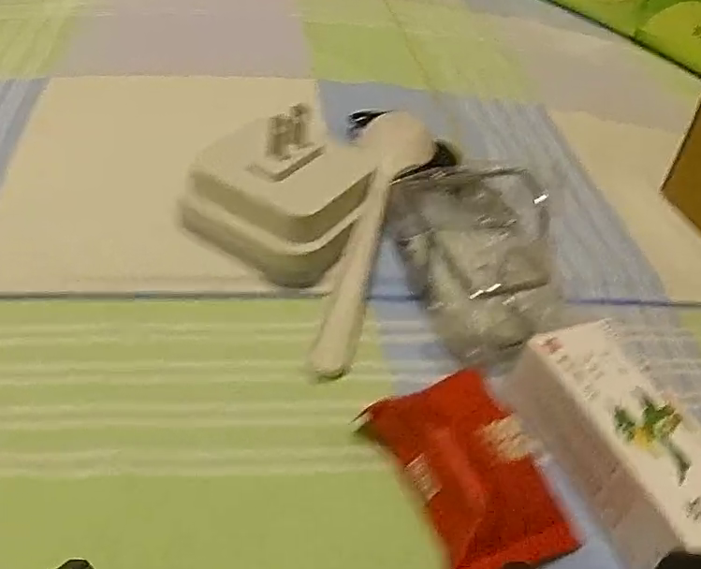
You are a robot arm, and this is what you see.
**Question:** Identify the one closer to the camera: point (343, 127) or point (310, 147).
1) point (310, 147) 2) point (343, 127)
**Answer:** 1) point (310, 147)

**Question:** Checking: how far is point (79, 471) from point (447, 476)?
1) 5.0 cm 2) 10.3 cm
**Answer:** 2) 10.3 cm

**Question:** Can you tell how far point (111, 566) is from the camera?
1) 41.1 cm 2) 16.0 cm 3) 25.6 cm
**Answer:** 2) 16.0 cm

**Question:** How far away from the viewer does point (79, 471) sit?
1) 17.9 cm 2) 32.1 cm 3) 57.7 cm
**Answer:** 1) 17.9 cm

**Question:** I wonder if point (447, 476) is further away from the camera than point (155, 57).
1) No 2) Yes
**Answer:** 1) No

